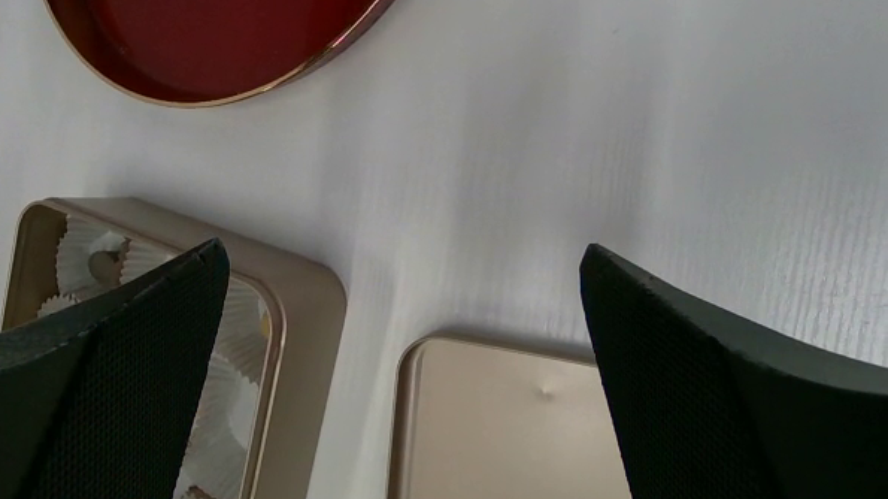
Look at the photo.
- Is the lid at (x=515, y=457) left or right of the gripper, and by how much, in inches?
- 2.0 in right
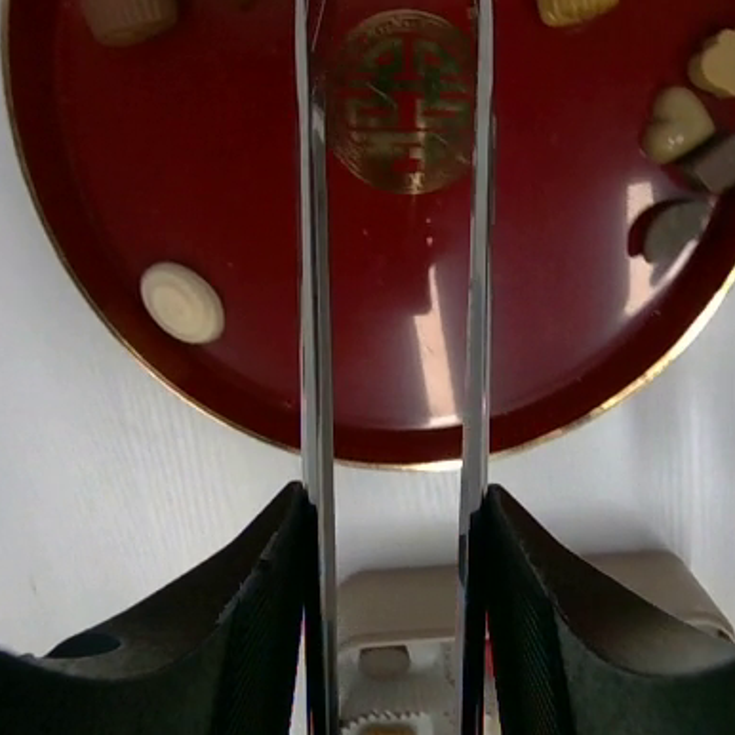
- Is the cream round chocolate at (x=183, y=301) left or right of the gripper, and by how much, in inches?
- 3.6 in left
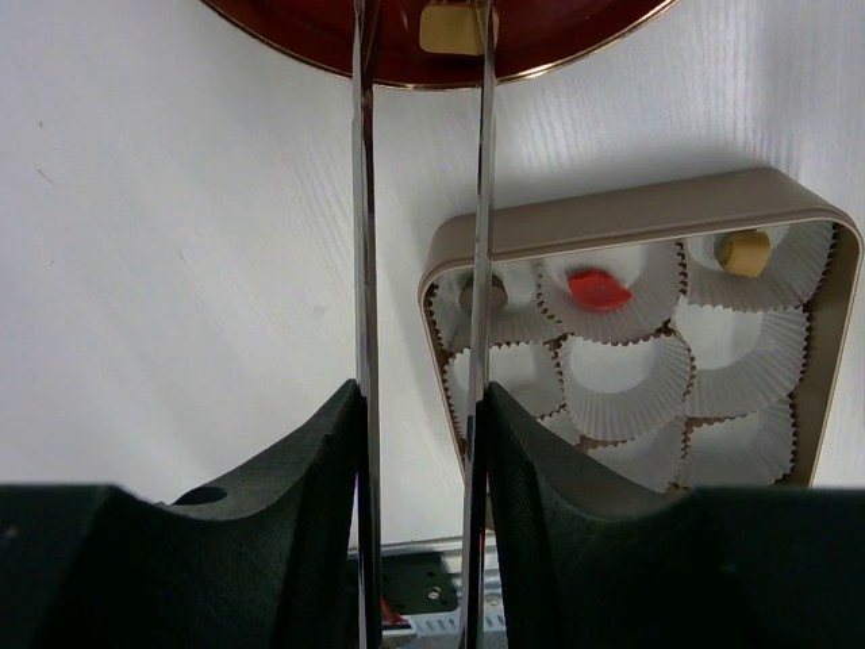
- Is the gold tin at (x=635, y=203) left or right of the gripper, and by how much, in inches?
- 3.8 in right
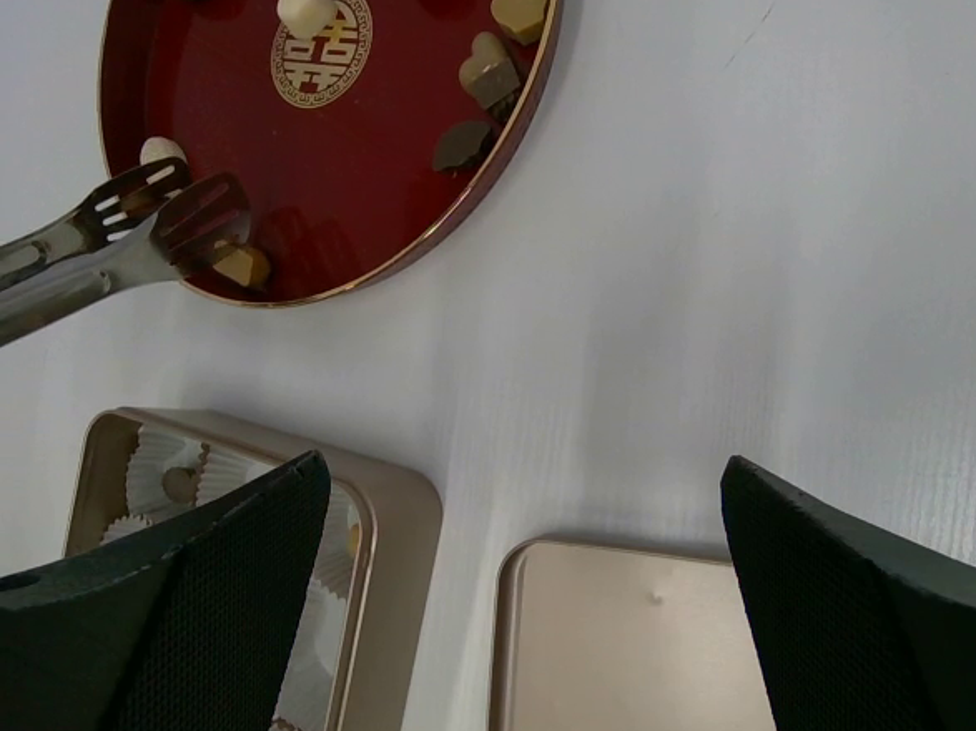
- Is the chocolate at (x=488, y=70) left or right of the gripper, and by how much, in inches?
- 0.8 in left
